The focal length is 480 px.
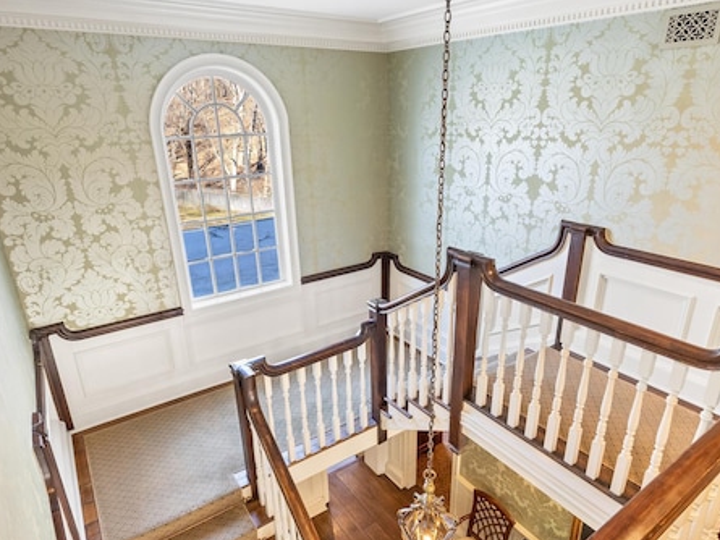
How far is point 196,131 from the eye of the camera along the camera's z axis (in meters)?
3.93

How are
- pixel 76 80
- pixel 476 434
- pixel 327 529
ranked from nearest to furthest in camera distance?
pixel 476 434
pixel 76 80
pixel 327 529

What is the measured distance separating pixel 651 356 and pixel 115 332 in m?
3.50

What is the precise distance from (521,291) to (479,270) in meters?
0.23

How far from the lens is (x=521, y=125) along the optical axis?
3.41m

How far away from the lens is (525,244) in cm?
354

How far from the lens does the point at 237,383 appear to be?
2.79 m

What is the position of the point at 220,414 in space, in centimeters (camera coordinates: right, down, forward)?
(-112, 118, 388)

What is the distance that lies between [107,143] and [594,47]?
320 cm

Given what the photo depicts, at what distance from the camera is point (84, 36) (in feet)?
10.3

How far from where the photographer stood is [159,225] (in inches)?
144

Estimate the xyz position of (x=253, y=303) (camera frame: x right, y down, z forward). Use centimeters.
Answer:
(-94, 30, 425)

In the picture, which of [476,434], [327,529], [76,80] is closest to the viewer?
[476,434]

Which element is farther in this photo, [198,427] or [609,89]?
[198,427]

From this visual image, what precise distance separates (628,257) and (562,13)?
5.12ft

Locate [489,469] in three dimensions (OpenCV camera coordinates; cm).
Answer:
(126, 195, 458)

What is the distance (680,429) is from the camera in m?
2.32

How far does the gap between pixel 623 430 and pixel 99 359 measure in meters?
3.52

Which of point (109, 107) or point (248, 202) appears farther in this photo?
point (248, 202)

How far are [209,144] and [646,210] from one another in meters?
3.23

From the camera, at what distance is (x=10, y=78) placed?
9.77 feet

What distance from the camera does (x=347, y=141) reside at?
4.40m
